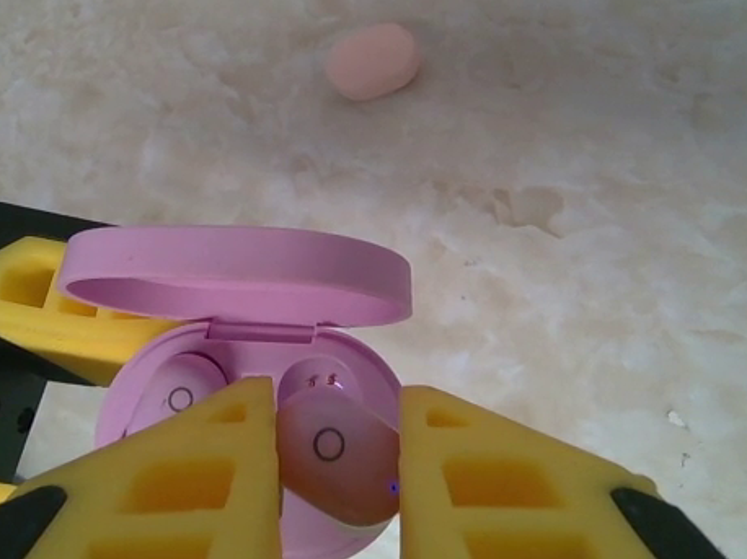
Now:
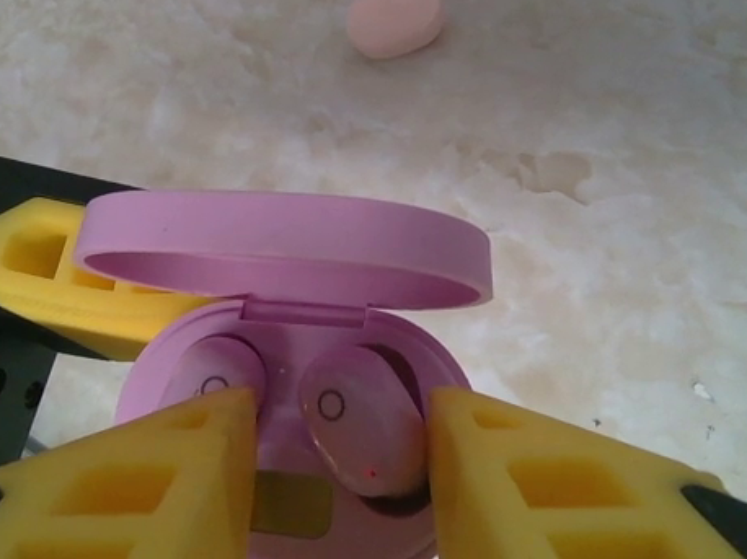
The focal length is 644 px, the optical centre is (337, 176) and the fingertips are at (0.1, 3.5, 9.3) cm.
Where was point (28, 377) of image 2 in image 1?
[20, 404]
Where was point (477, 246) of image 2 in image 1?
[398, 269]
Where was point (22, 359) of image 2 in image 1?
[13, 387]
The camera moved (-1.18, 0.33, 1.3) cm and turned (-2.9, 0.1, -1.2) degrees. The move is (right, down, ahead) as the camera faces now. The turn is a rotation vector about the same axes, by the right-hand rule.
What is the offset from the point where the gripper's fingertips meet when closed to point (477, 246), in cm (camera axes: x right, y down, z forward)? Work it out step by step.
Match in image 1: (398, 269)
Lens distortion: small
Corrected for the turn = (398, 269) rotated by (2.9, -0.1, 1.2) degrees = (395, 237)
Disparity in x = 395 - 477 = -82 px
Pixels from centre = 395 - 337 = 58 px
Depth = (focal length * move right - pixels from centre * move ahead) / disparity = (644 * (-1.18) - 58 * 1.3) / (-82) = (-759.92 - 75.4) / (-82) = -835.32 / (-82) = 10.2 cm
Right of the camera = (x - centre x) * depth / focal length = (477 - 337) * 10.2 / 644 = 2.2 cm
Down from the camera = (y - centre y) * depth / focal length = (246 - 176) * 10.2 / 644 = 1.1 cm
From the fingertips = (right, down, depth) - fingertips = (2.2, 1.1, 10.2) - (0.1, 3.5, 9.3) = (2.1, -2.4, 0.9) cm
If I closed now, would that point be between the fingertips? no
